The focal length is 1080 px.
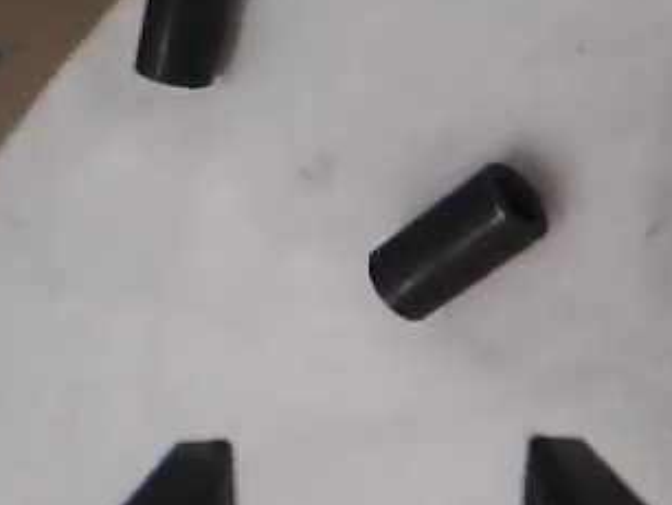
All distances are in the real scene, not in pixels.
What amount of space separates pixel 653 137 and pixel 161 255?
12.2 centimetres

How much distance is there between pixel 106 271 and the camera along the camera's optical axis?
0.894 feet

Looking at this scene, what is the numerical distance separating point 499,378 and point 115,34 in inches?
4.73

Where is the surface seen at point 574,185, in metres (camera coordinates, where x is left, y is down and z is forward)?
(-0.046, -0.013, 0.206)

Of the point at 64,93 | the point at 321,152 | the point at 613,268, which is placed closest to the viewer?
the point at 613,268

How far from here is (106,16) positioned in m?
0.256

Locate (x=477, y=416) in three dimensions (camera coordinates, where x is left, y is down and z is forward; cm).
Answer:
(-3.0, 3.4, 22.7)

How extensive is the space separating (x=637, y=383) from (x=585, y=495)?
0.113m

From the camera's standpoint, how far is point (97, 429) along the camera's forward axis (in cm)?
28.6

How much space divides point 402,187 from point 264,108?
1.48 inches

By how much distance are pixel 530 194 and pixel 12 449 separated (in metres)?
0.173

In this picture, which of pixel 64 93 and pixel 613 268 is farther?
pixel 64 93

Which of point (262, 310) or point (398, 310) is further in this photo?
point (262, 310)

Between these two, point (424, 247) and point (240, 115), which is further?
point (240, 115)

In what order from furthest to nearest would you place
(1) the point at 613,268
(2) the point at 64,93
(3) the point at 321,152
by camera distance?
1. (2) the point at 64,93
2. (3) the point at 321,152
3. (1) the point at 613,268

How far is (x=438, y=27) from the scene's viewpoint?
21.4cm

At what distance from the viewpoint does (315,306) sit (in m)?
0.242

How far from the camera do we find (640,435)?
209 mm

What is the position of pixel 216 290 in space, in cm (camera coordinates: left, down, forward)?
(2.8, 0.9, 25.6)

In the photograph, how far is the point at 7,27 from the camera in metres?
0.239

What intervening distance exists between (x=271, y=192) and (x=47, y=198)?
6.8cm

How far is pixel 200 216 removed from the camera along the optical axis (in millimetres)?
254

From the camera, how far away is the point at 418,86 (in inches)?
8.60
